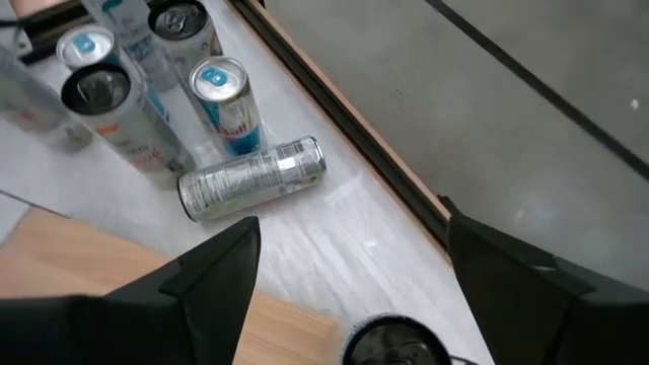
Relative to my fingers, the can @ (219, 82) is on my left.
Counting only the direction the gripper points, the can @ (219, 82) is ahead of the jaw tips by 21 cm.
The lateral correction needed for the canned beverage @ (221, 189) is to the left.
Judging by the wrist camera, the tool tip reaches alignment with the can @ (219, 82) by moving up.
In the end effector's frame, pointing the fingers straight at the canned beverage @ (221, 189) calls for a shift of 12 cm to the left and 7 cm down.
